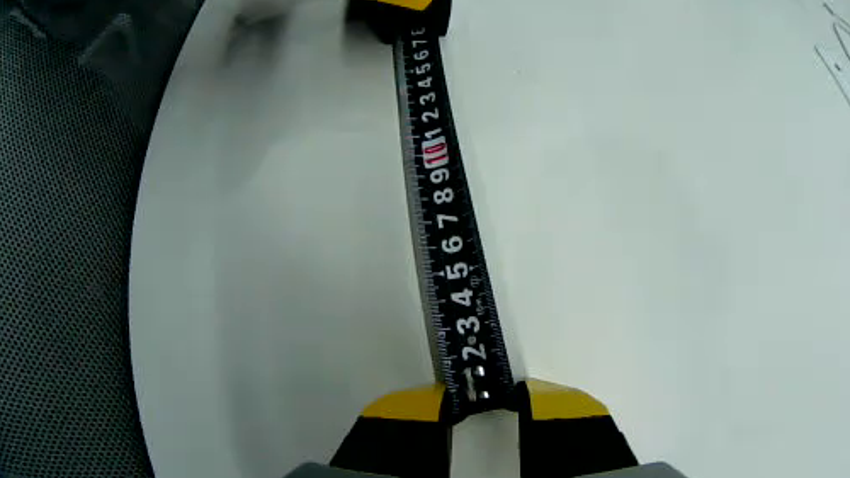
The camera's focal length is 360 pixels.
Q: Can I get the width of the black tape measure in centimeters? Reply in plain English.
A: Edge to edge, the black tape measure spans 2.5 cm.
